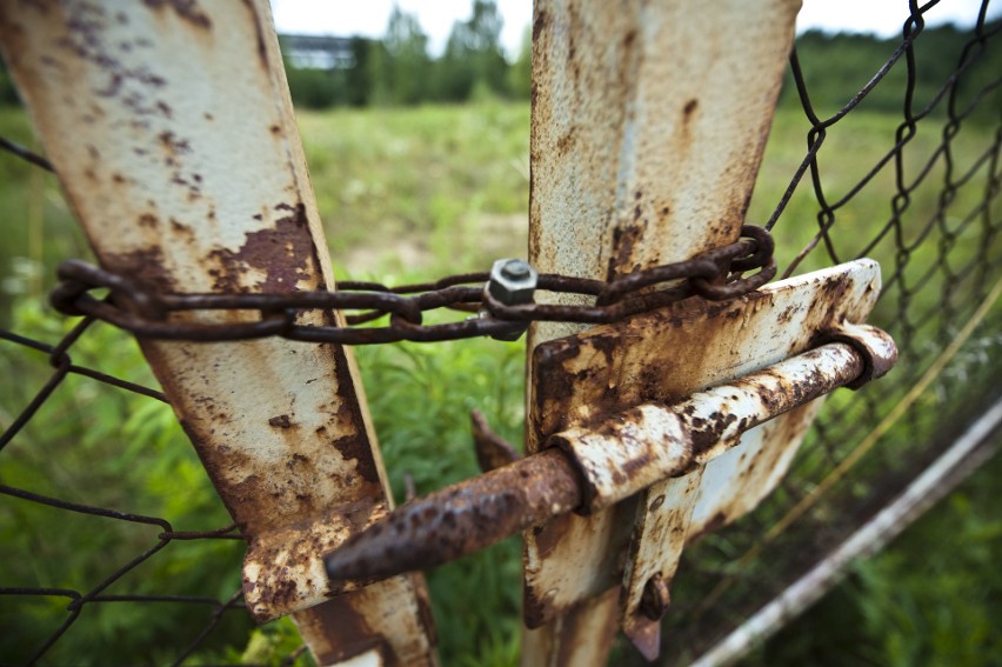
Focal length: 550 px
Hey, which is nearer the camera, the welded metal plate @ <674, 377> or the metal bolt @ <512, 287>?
The metal bolt.
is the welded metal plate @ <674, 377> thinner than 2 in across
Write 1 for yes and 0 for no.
0
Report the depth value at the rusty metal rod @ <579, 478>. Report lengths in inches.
Approx. 7.9 in.
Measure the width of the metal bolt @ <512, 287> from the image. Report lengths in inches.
Approx. 0.7 in.
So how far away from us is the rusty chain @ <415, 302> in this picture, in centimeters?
Approx. 19.4 cm.
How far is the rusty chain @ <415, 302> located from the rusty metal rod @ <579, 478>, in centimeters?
Approx. 8.8 cm.
